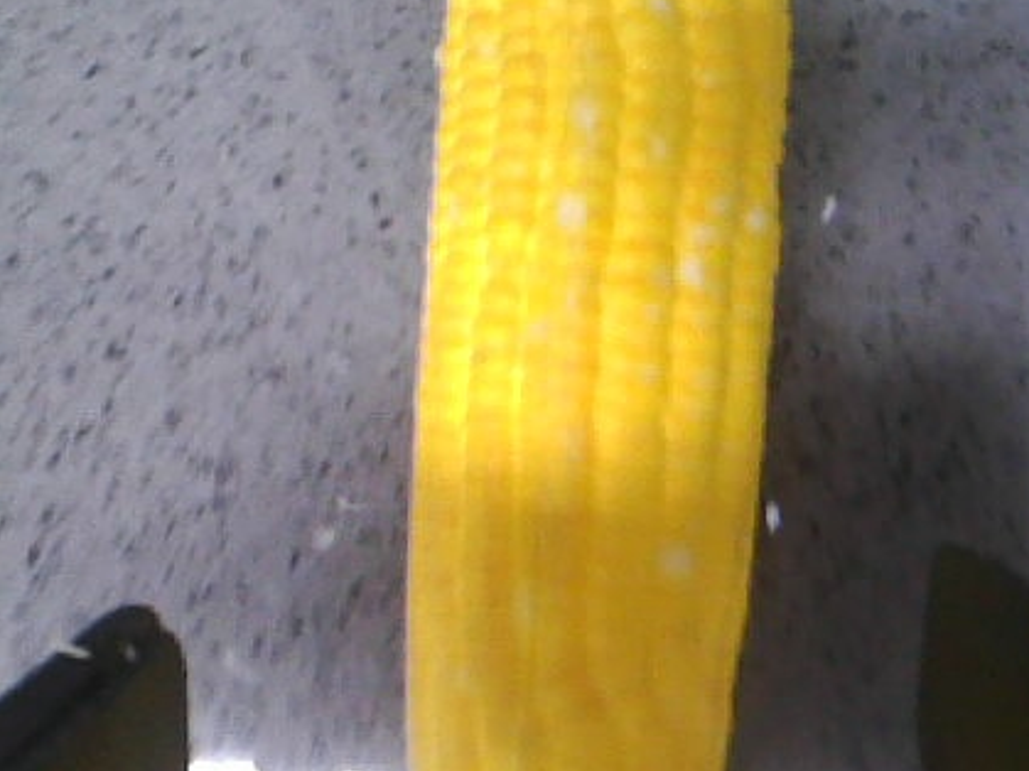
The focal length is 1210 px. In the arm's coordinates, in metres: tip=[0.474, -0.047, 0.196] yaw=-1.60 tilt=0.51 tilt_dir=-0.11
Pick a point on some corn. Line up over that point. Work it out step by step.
Corn: at (615, 38)
Where the gripper would land: (557, 653)
Offset right in the picture ≈ 0.009 m
Offset up in the picture ≈ 0.077 m
Picture right, in the arm's axes = (cos(yaw), sin(yaw)) = (cos(-1.60), sin(-1.60)) = (-0.029, -1.000)
Picture up, in the arm's axes = (-sin(yaw), cos(yaw)) = (1.000, -0.029)
Move = offset right × picture right + offset up × picture up = 0.009 × (-0.029, -1.000) + 0.077 × (1.000, -0.029) = (0.077, -0.011) m
New position = tip + move = (0.474, -0.047) + (0.077, -0.011) = (0.551, -0.058) m
Distance to move = √(0.077² + (-0.011)²) = 0.078 m
Lined up before moving (within 0.02 m)? 0.078 ≥ 0.02, so no
